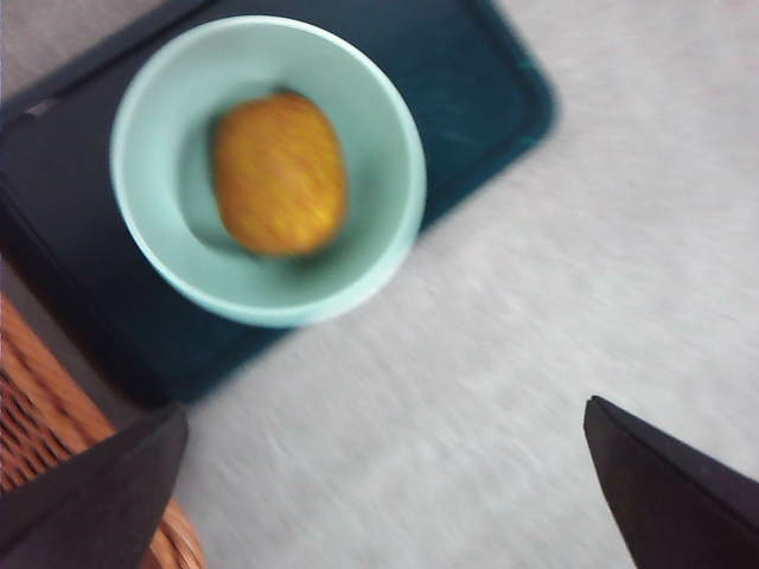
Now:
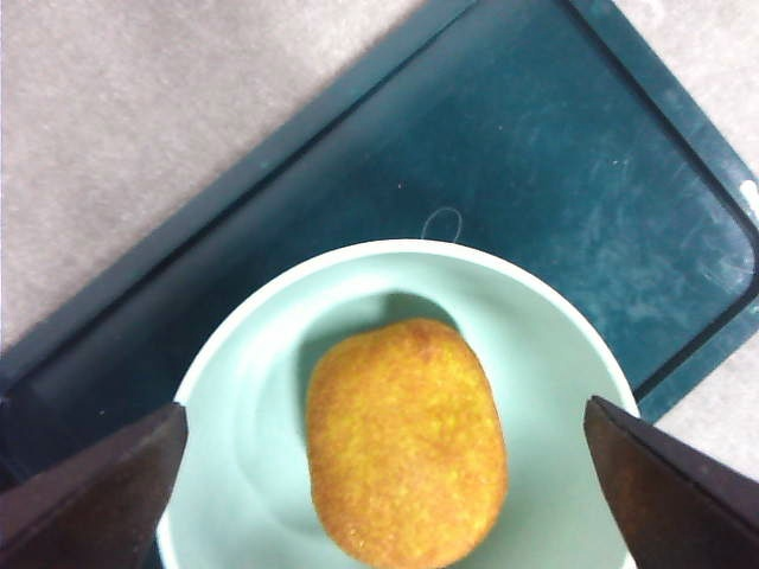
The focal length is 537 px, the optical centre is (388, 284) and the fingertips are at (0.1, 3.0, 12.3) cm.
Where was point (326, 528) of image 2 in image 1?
[226, 223]
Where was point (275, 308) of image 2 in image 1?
[196, 75]
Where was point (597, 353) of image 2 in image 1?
[395, 106]
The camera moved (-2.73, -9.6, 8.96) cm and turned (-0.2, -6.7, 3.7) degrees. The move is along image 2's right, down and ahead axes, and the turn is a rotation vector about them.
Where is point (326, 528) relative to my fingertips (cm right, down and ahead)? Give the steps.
Same point in image 1: (226, 223)
Lens distortion: small
Without the rotation = (226, 223) rotated by (0.2, 6.7, -3.7) degrees = (289, 231)
Disparity in y = 231 - 528 = -297 px
Pixels from centre = 231 - 284 = -53 px
Depth = (focal length · move down - pixels from centre · move ahead) / disparity = (537 · (-9.6) - (-53) · 8.96) / (-297) = (-5155.2 - (-474.88)) / (-297) = -4680.32 / (-297) = 15.8 cm
Right of the camera = (x - centre x) · depth / focal length = (326 - 388) · 15.8 / 537 = -1.8 cm
Down from the camera = (y - centre y) · depth / focal length = (528 - 284) · 15.8 / 537 = 7.2 cm
From the fingertips = (right, down, depth) - fingertips = (-1.8, 7.2, 15.8) - (0.1, 3.0, 12.3) = (-1.9, 4.2, 3.5) cm
Between the fingers? no
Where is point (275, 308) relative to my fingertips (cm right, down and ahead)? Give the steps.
Same point in image 1: (196, 75)
Lens distortion: small
Without the rotation = (196, 75) rotated by (0.2, 6.7, -3.7) degrees = (252, 91)
Disparity in y = 91 - 308 = -217 px
Pixels from centre = 91 - 284 = -193 px
Depth = (focal length · move down - pixels from centre · move ahead) / disparity = (537 · (-9.6) - (-193) · 8.96) / (-217) = (-5155.2 - (-1729.28)) / (-217) = -3425.92 / (-217) = 15.8 cm
Right of the camera = (x - centre x) · depth / focal length = (275 - 388) · 15.8 / 537 = -3.3 cm
Down from the camera = (y - centre y) · depth / focal length = (308 - 284) · 15.8 / 537 = 0.7 cm
From the fingertips = (right, down, depth) - fingertips = (-3.3, 0.7, 15.8) - (0.1, 3.0, 12.3) = (-3.4, -2.3, 3.5) cm
Between the fingers? no
